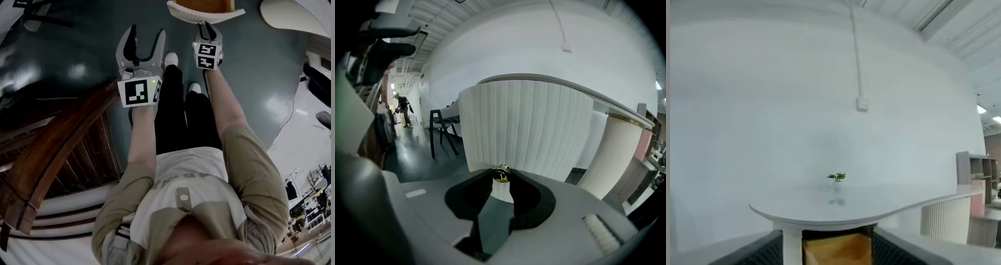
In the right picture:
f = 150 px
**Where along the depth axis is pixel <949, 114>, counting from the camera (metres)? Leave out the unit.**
1.476

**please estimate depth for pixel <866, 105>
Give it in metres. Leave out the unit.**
1.093

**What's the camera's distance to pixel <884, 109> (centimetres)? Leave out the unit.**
116.8

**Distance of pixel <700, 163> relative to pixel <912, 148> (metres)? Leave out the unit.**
1.482

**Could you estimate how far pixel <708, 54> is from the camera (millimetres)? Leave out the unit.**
852

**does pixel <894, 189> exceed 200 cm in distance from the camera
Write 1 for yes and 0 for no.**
0

